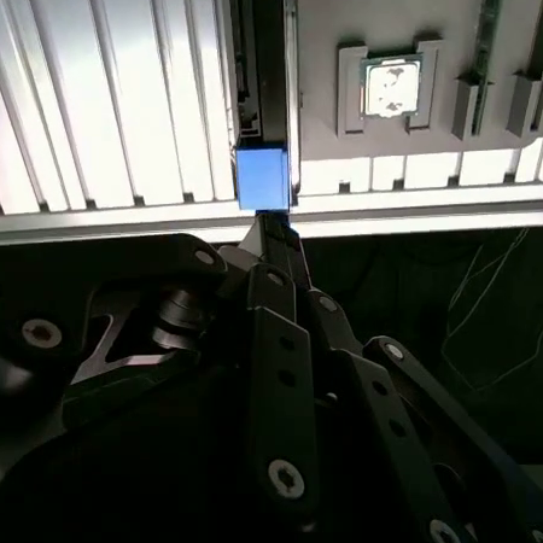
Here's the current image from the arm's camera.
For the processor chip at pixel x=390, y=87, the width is 1.4 inches.
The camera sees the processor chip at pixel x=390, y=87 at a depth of 11.8 inches.
